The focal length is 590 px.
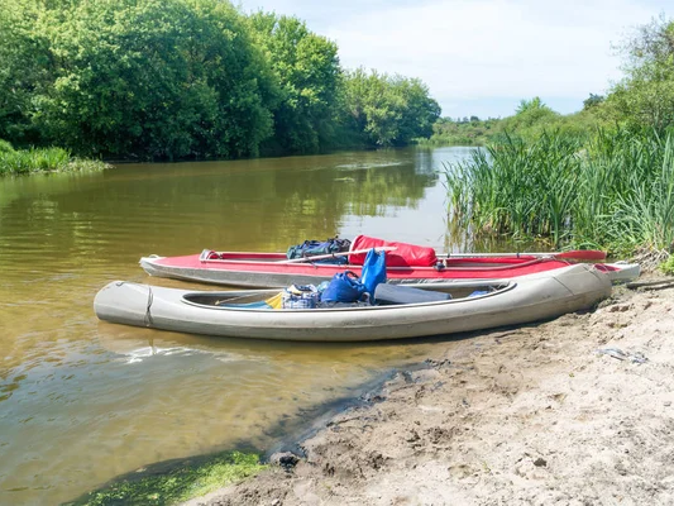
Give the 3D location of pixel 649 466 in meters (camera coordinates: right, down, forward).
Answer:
(1.42, 0.97, 2.69)

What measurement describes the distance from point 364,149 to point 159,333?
150ft

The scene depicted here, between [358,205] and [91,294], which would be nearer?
[91,294]

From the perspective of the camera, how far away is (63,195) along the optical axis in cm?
1584

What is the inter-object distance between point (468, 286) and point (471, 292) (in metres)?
0.14

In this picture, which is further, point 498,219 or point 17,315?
point 498,219

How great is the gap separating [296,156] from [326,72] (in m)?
10.0

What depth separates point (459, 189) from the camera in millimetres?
10448

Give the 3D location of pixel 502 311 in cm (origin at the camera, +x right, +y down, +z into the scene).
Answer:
(156, 55, 556)

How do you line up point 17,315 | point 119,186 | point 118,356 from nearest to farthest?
point 118,356 < point 17,315 < point 119,186

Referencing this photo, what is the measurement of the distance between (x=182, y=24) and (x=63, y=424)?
2776 centimetres

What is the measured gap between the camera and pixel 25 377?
15.7 feet

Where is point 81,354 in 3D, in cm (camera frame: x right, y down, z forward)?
(-228, 91, 528)

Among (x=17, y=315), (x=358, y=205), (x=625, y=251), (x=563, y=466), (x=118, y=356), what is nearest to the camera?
(x=563, y=466)

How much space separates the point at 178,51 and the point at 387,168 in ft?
38.2

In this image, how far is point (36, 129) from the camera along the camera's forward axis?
2558 centimetres

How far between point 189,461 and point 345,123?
52.4m

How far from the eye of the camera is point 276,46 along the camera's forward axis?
4043 centimetres

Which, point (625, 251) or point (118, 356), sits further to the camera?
point (625, 251)

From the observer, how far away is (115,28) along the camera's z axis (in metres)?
25.2

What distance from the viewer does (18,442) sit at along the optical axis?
3.82m

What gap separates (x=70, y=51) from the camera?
24207 mm

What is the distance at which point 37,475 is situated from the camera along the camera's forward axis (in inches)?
136
